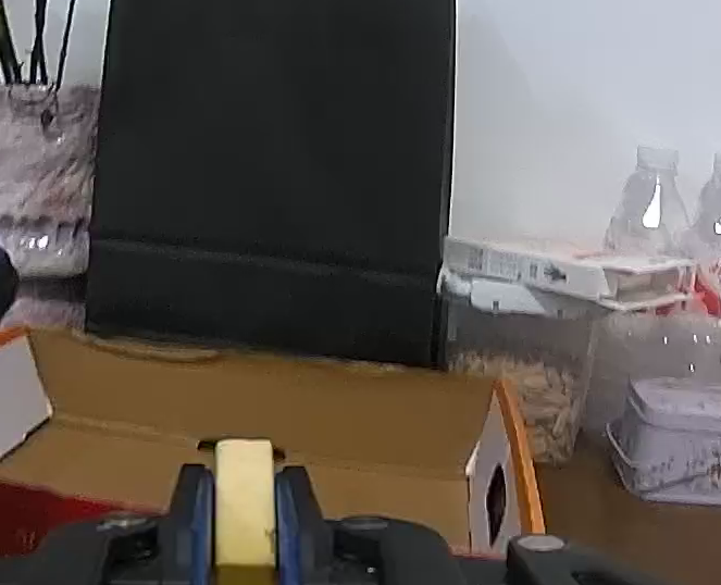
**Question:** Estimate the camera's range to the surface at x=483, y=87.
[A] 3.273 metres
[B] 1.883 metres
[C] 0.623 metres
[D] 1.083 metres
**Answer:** [C] 0.623 metres

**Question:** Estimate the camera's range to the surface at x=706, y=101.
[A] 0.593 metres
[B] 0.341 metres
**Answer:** [A] 0.593 metres

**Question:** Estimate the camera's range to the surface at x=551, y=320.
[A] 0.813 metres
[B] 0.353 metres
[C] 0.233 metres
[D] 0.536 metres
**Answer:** [D] 0.536 metres

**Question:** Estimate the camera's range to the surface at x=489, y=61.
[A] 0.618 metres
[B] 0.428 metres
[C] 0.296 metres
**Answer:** [A] 0.618 metres

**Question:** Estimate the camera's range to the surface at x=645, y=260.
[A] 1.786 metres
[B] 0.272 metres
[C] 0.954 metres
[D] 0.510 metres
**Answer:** [D] 0.510 metres

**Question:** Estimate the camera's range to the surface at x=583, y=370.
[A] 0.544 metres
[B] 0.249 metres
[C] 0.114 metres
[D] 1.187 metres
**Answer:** [A] 0.544 metres

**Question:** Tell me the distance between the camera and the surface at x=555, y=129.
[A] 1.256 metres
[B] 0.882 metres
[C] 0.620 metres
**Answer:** [C] 0.620 metres

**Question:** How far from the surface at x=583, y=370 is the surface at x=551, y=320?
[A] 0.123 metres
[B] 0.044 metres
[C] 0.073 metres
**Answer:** [B] 0.044 metres

